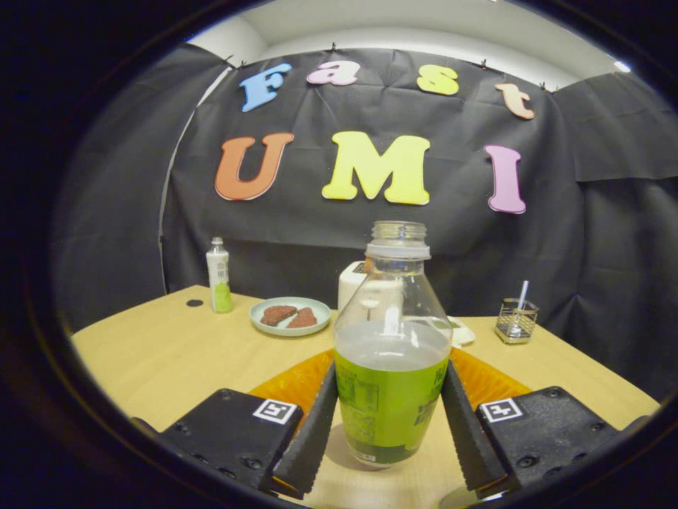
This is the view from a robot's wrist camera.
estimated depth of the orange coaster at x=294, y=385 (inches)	3.8
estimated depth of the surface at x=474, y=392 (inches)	2.8
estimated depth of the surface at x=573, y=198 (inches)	20.1
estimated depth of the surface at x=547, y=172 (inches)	21.2
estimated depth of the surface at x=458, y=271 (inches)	24.7
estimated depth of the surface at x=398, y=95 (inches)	25.7
